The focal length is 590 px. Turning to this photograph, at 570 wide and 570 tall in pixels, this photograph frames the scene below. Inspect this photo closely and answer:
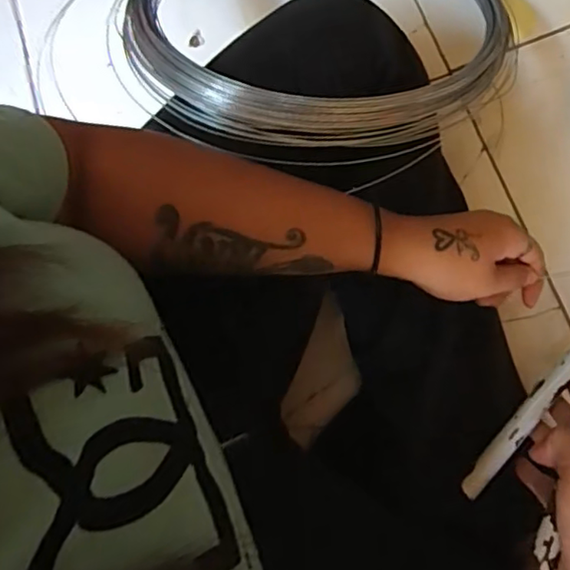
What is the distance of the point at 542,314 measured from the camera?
0.517 meters

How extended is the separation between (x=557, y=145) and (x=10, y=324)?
476mm

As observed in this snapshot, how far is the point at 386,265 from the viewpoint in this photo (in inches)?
14.56

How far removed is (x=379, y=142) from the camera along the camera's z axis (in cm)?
42.0

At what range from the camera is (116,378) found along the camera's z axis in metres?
0.253

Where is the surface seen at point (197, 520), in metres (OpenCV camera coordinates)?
(-0.025, 0.077, 0.254)

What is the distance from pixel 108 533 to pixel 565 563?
0.237 meters

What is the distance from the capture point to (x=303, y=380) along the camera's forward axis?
56.3cm

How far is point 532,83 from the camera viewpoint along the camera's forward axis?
0.532 metres

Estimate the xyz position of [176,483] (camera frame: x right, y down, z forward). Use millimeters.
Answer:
(-33, 66, 259)

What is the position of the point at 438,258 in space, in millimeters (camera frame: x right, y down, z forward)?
(96, -18, 363)

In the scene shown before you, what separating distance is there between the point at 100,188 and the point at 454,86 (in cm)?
25.3

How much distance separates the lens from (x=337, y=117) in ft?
1.370

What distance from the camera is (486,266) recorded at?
14.50 inches

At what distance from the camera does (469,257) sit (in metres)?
0.363
